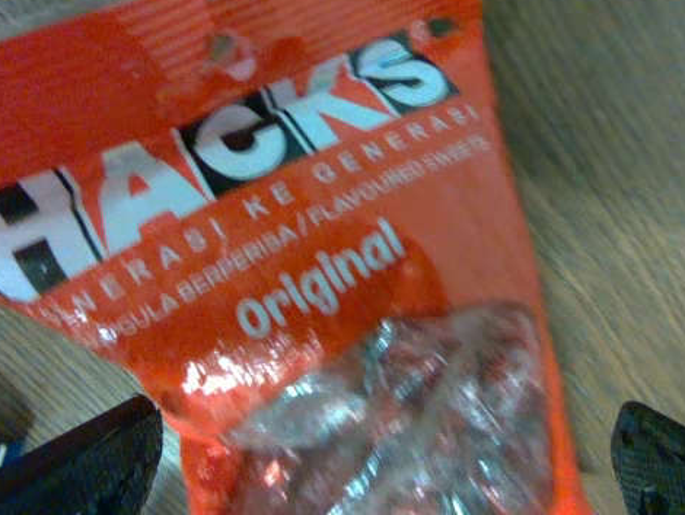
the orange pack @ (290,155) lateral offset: Left: 2 cm
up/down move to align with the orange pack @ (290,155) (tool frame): Up: 4 cm
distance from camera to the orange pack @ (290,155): 11 cm
